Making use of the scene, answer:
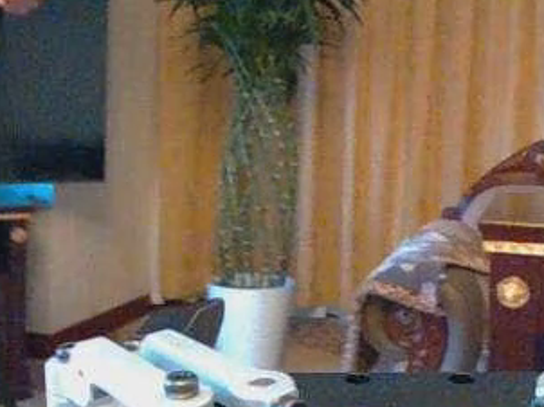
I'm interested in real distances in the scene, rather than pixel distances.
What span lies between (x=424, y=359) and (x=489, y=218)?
2.630 ft

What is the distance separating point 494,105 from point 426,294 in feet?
5.020

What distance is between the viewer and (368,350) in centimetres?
179.4

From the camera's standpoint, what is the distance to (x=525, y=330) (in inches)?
38.17

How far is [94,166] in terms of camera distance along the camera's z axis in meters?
2.617

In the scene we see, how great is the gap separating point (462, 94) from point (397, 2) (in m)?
0.498

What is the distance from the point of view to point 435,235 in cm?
213.5

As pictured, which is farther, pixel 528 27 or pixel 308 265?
pixel 308 265

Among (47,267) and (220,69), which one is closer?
(47,267)

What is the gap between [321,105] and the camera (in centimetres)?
318.2

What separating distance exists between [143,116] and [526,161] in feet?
5.842

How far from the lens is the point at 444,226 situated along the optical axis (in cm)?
231.6

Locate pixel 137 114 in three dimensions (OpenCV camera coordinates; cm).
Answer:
(-60.1, -41.0, 330.2)

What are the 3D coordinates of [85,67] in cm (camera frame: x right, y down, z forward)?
(-65.1, -48.4, 256.9)

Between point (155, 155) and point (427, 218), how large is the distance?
1328 millimetres

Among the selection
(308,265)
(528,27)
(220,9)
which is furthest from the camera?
(308,265)

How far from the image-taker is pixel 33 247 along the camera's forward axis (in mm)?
2846

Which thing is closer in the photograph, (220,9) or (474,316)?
(474,316)

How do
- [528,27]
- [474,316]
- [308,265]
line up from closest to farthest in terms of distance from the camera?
[474,316] → [528,27] → [308,265]

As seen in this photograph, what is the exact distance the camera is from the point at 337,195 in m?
3.199

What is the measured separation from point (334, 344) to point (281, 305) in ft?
1.346

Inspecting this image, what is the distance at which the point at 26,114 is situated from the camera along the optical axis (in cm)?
247.2

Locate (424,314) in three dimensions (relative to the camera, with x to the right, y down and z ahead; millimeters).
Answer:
(369, 266, 1696)
